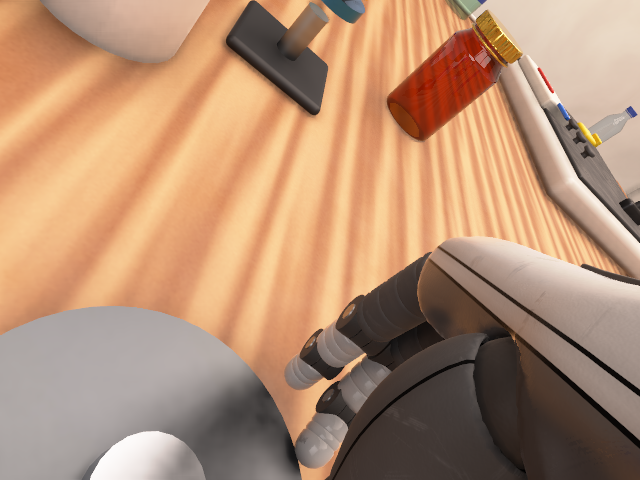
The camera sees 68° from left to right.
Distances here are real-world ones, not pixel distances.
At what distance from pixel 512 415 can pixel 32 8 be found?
11.13 inches

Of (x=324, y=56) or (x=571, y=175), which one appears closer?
(x=324, y=56)

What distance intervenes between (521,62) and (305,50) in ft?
3.068

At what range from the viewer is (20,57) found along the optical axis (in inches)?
8.64

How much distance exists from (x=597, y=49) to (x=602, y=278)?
2687 mm

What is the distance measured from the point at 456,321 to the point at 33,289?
0.147m

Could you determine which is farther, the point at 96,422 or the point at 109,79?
the point at 109,79

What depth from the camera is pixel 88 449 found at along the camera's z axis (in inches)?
5.13

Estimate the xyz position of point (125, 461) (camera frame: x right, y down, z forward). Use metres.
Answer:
(-0.052, 0.059, 0.127)

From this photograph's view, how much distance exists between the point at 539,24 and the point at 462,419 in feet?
8.456

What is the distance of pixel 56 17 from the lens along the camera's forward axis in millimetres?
249

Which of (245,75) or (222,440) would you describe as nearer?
(222,440)

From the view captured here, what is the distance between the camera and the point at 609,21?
7.146 ft

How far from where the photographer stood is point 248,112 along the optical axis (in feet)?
1.067

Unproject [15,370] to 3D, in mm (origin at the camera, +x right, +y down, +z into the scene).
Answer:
(-83, 35, 129)

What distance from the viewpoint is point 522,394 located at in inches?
2.81

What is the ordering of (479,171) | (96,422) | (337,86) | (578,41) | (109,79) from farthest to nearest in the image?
(578,41)
(479,171)
(337,86)
(109,79)
(96,422)

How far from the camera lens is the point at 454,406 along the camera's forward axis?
0.259ft

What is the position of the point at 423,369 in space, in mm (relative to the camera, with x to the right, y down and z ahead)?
(19, 24, 86)

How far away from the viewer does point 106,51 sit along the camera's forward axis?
26.1 centimetres

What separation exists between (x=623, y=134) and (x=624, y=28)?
58.7cm

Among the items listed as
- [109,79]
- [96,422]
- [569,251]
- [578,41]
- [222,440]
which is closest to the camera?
[96,422]

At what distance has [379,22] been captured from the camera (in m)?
0.690
